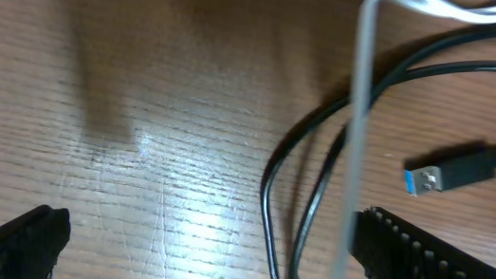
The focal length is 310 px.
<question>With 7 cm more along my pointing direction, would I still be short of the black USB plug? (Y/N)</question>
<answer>N</answer>
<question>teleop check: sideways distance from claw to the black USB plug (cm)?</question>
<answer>right 11.3</answer>
